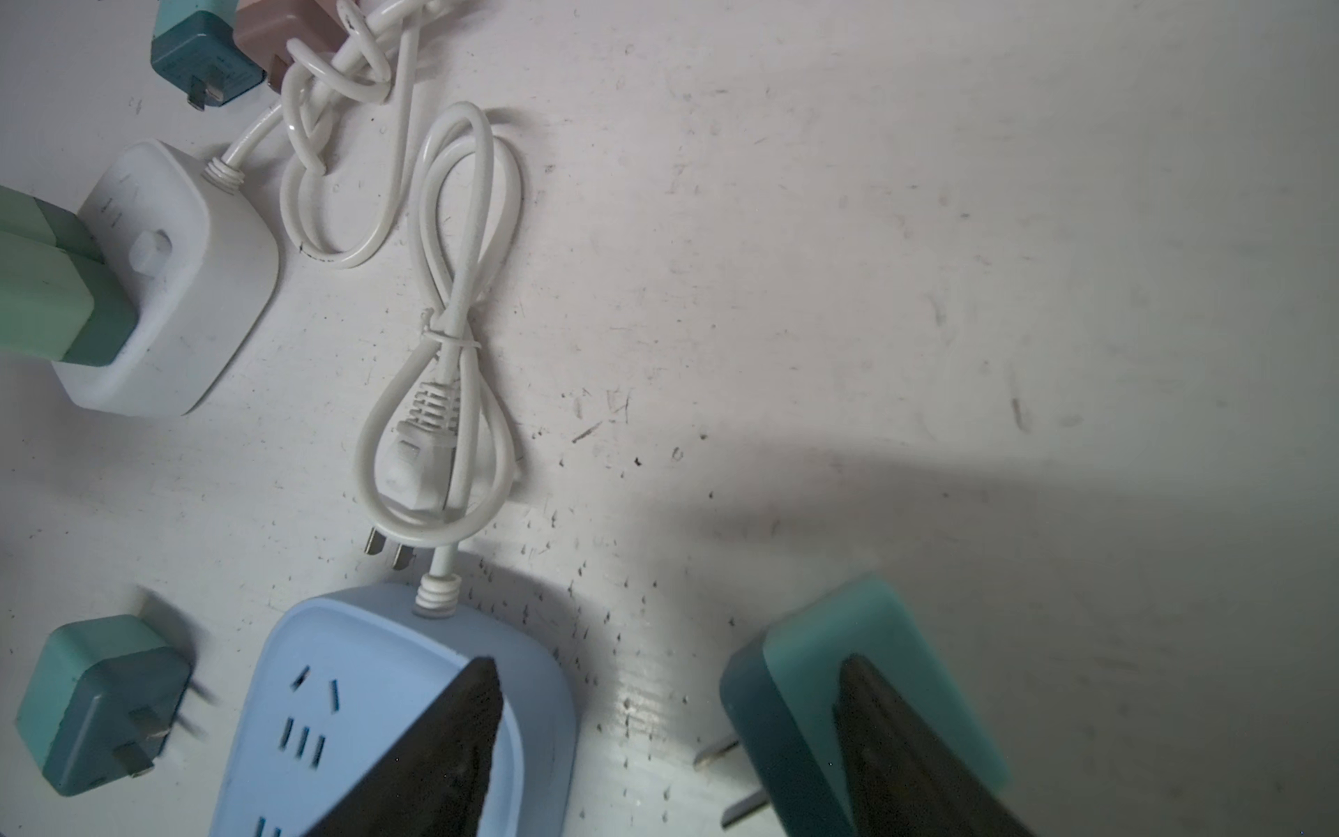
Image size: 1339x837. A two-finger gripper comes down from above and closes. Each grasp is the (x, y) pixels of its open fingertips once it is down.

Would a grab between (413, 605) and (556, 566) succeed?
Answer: No

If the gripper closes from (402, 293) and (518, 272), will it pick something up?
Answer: Yes

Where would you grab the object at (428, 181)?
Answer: [[409, 323], [524, 298]]

